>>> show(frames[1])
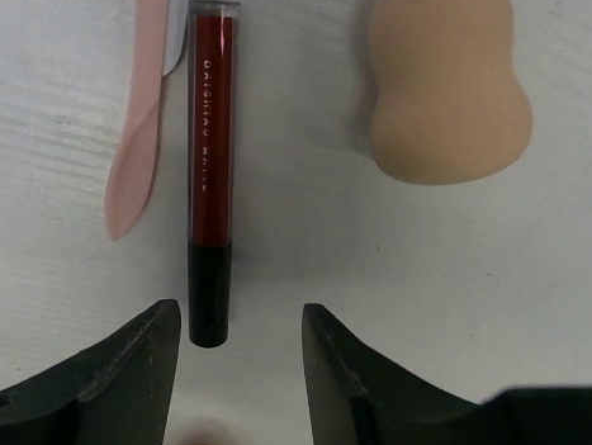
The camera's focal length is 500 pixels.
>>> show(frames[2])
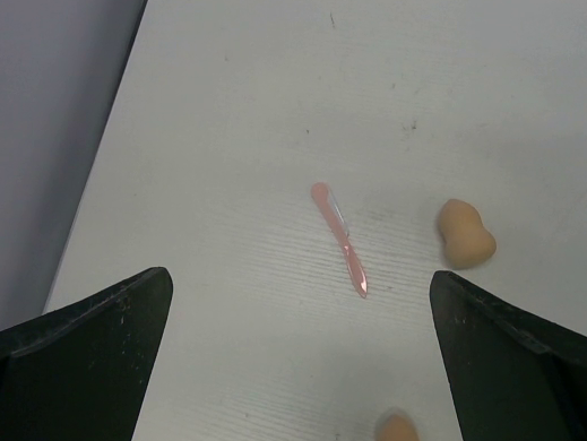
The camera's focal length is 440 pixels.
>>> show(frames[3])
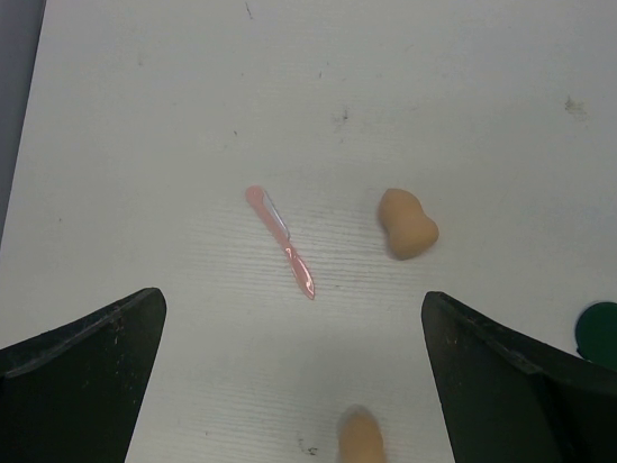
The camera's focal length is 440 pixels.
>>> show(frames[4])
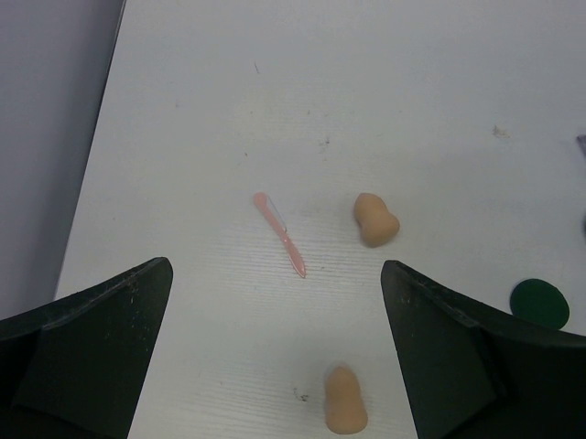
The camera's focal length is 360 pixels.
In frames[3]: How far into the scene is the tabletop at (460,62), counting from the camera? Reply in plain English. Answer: Depth: 15.0 in.
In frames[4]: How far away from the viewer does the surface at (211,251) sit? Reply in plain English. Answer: Somewhere near 15.4 in.
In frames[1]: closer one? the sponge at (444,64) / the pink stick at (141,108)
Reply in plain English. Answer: That's the sponge.
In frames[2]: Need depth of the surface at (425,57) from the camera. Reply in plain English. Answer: It's roughly 15.8 in from the lens.
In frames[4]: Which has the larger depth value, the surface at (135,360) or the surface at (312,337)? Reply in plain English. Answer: I'd go with the surface at (312,337).
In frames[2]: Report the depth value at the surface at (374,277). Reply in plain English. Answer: Roughly 14.3 in from the viewpoint.
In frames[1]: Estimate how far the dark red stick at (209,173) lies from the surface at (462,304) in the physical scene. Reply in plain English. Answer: 4.0 in or so.
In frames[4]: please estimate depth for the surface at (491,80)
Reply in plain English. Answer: About 16.2 in from the camera.
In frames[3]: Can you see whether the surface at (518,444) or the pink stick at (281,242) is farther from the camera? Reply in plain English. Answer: The pink stick at (281,242) lies farther out.
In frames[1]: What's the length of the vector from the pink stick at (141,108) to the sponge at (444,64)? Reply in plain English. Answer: Just about 3.1 in.
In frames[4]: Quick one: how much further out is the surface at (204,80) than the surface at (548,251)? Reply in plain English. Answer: 3.2 in.
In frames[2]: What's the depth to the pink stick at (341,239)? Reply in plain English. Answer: Approximately 14.8 in.
